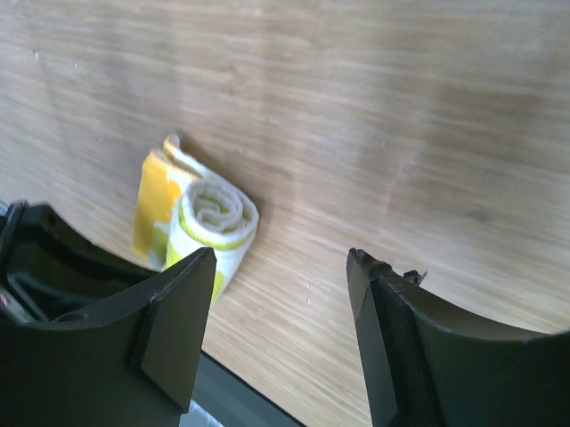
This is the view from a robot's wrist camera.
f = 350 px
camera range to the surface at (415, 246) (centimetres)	17
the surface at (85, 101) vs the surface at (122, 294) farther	surface at (85, 101)
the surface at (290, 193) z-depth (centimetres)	20
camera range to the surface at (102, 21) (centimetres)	24
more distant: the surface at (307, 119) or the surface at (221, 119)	surface at (221, 119)
